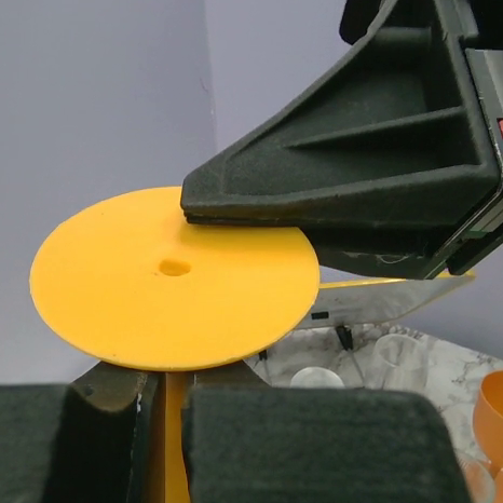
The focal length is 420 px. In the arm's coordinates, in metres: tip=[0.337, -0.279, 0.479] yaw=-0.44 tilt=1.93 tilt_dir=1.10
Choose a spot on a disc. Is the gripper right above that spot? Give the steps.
Disc: pixel (147, 290)
Going straight down, the gripper lands at: (183, 312)
Error right in the image ≈ -0.003 m
Error up in the image ≈ -0.037 m (as if seen from straight overhead; perspective puts the point's pixel above the landing spot)
Image right, in the arm's axes = (cos(yaw), sin(yaw)) = (cos(-0.44), sin(-0.44)) = (0.905, -0.426)
Image up, in the arm's axes = (-sin(yaw), cos(yaw)) = (0.426, 0.905)
Move = error right * image right + error up * image up = -0.003 * (0.905, -0.426) + (-0.037) * (0.426, 0.905) = (-0.018, -0.032) m
Goal = tip + move = (0.337, -0.279) + (-0.018, -0.032) = (0.319, -0.311) m
Distance to move = sqrt((-0.018)^2 + (-0.032)^2) = 0.037 m
Lined up (within 0.02 m)? 0.037 >= 0.02, so no
